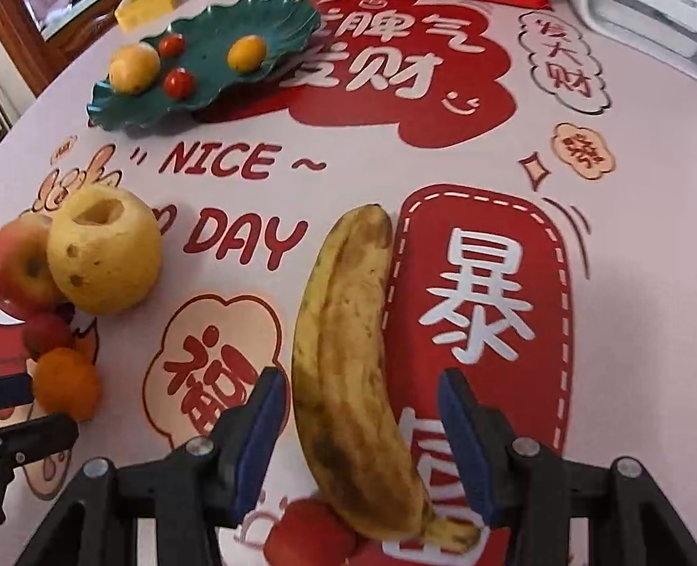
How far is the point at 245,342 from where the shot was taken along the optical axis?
0.17m

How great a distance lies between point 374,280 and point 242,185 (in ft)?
0.38

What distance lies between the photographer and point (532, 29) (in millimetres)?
285

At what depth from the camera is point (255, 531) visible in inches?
5.04

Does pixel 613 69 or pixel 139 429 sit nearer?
pixel 139 429

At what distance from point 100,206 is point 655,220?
0.32 meters

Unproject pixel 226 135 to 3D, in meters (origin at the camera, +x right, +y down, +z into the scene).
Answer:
(-0.088, -0.105, 0.237)

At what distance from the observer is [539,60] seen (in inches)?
9.98

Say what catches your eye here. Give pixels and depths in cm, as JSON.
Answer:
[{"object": "banana", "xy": [348, 365], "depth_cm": 12.4}, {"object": "tabletop", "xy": [661, 287], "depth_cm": 15.3}]

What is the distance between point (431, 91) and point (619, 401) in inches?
9.14

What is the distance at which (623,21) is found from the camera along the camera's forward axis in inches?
9.95

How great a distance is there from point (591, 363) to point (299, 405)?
133 millimetres

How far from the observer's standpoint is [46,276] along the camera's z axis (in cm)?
16.1

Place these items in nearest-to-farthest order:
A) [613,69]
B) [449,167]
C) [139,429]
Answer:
[139,429]
[449,167]
[613,69]

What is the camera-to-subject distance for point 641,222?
172 mm

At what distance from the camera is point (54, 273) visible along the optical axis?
0.14 meters

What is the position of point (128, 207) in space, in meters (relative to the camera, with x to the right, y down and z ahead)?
(-0.113, -0.038, 0.161)

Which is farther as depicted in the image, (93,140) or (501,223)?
(93,140)
